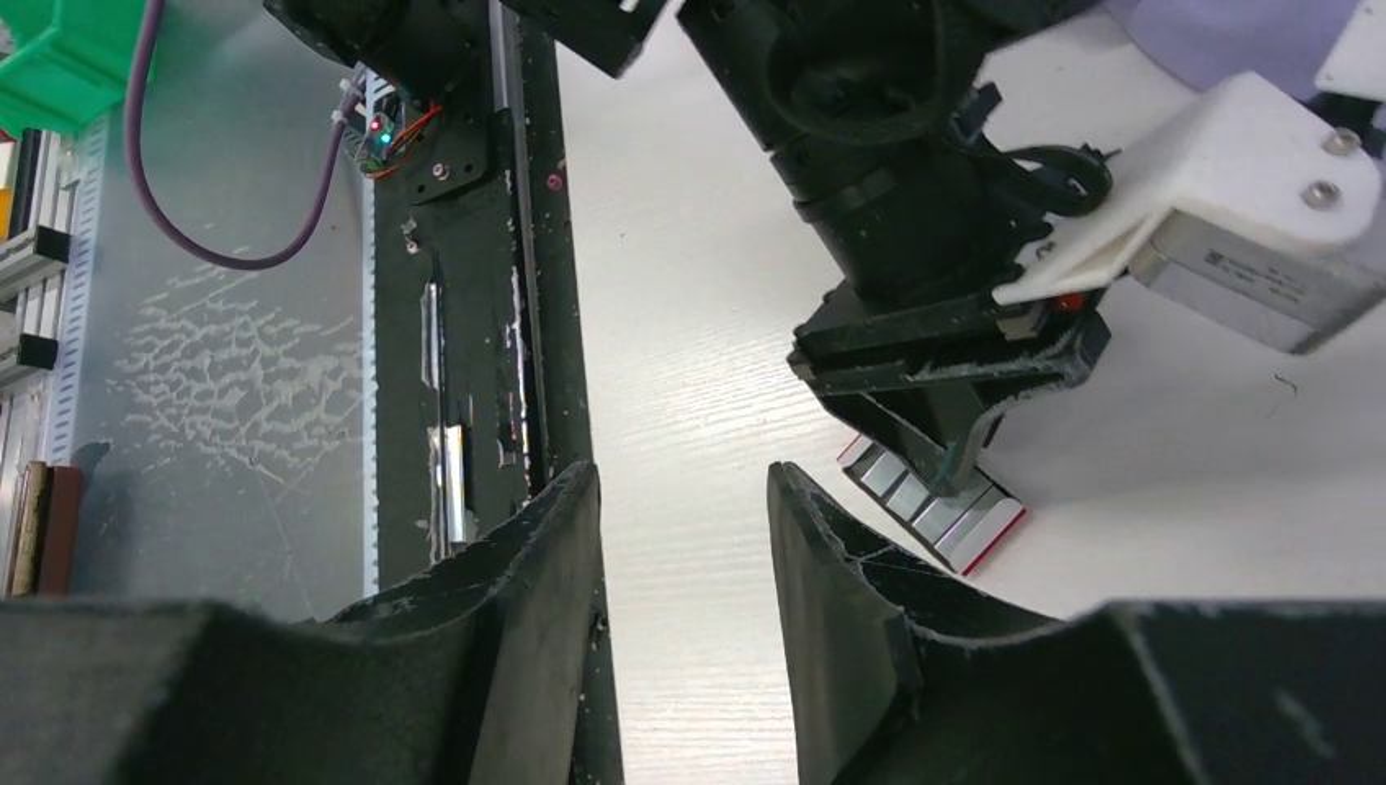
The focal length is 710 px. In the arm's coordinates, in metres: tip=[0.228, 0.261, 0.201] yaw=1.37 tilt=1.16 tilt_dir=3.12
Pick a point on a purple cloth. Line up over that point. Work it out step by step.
Purple cloth: pixel (1215, 40)
Going straight down, the gripper lands at: (849, 523)
Gap right in the picture ~ 0.161 m
Gap up in the picture ~ 0.187 m
Picture right, in the arm's axes = (cos(yaw), sin(yaw)) = (cos(1.37), sin(1.37)) = (0.199, 0.980)
Picture up, in the arm's axes = (-sin(yaw), cos(yaw)) = (-0.980, 0.199)
Move = gap right * picture right + gap up * picture up = 0.161 * (0.199, 0.980) + 0.187 * (-0.980, 0.199) = (-0.151, 0.195) m
Target = tip + move = (0.228, 0.261) + (-0.151, 0.195) = (0.077, 0.456) m
Length of the move = sqrt((-0.151)**2 + 0.195**2) = 0.247 m
Lined up before moving (within 0.02 m)? 0.247 >= 0.02, so no
